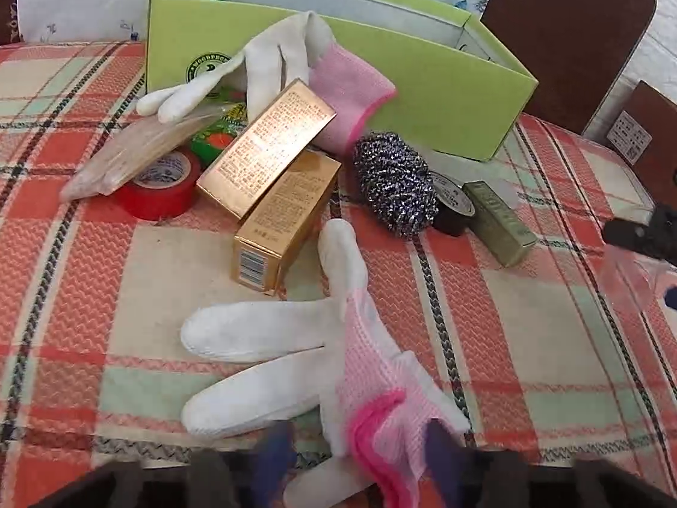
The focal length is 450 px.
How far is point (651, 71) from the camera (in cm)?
44.8
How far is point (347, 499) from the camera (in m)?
0.167
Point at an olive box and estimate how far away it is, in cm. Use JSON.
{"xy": [502, 223], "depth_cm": 27.5}
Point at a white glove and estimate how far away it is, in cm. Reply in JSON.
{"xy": [298, 346], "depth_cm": 19.0}
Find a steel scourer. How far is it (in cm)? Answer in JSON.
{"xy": [395, 183], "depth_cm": 24.7}
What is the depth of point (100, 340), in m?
0.172
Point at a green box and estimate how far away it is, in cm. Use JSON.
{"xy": [437, 74], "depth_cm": 27.5}
